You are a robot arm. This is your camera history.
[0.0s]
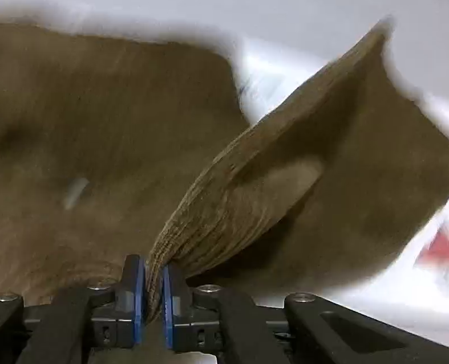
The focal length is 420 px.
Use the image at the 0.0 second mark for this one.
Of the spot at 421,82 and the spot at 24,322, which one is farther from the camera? That's the spot at 421,82.
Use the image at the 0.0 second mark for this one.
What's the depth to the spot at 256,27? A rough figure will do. I'd estimate 544 mm.
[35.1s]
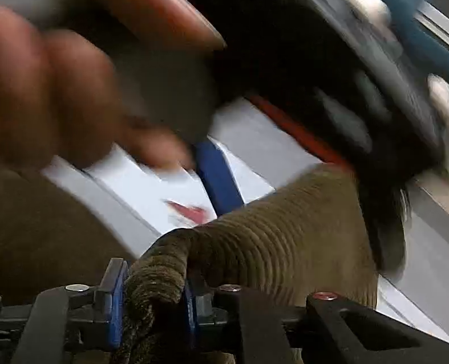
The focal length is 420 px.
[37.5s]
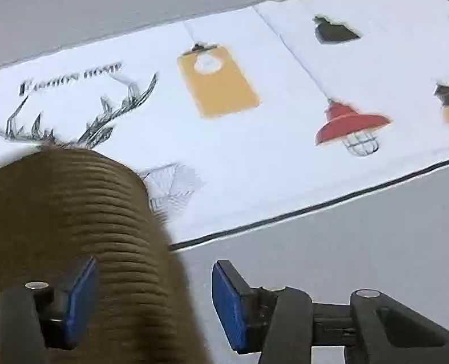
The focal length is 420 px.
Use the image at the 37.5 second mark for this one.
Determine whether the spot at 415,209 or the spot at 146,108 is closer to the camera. The closer one is the spot at 415,209.
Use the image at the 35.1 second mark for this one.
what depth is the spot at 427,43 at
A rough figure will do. I'd estimate 1008 mm.
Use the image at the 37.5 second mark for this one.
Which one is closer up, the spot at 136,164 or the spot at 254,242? The spot at 254,242 is nearer the lens.
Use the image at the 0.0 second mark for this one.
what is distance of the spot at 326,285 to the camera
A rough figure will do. 299 mm.
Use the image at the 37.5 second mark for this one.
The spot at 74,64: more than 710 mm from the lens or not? Nope
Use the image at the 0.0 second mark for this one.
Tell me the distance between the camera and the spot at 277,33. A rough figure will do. Roughly 544 mm from the viewpoint.
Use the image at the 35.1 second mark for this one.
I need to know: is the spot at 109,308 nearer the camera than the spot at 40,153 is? Yep
